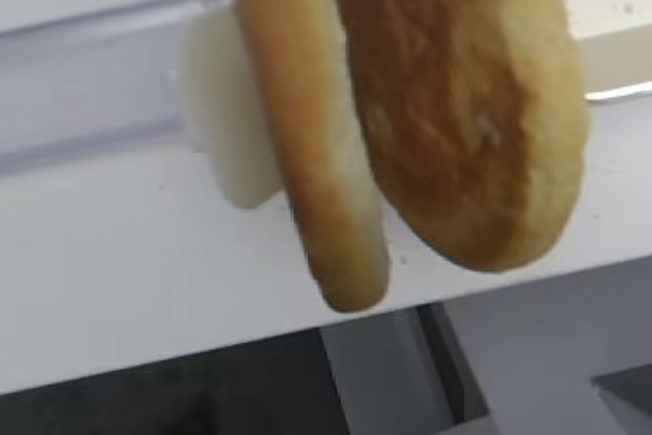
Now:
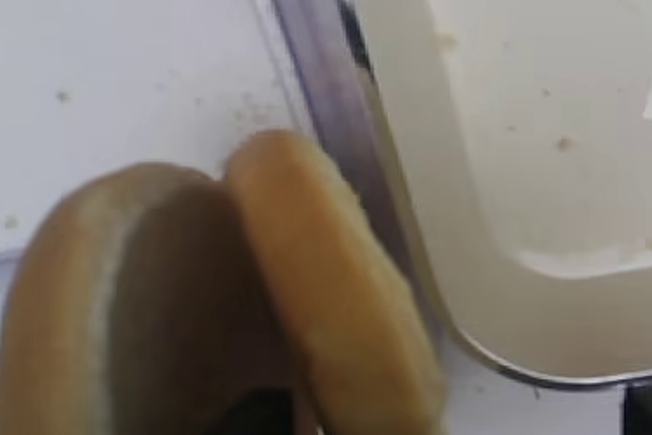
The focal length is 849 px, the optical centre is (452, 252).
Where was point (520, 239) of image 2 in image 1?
hidden
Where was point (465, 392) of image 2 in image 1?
hidden
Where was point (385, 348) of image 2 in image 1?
out of view
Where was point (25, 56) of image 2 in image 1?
out of view
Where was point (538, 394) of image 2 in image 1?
hidden
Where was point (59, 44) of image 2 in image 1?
out of view
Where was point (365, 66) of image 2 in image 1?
out of view
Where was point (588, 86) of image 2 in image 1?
out of view
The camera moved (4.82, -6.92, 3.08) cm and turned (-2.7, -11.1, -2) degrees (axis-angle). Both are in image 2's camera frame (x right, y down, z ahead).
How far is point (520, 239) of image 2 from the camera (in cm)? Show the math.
Same point in image 1: hidden, so can't triangulate
Estimated depth ≈ 17.4 cm
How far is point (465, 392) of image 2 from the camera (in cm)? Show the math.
Same point in image 1: hidden, so can't triangulate
Estimated depth ≈ 19.8 cm
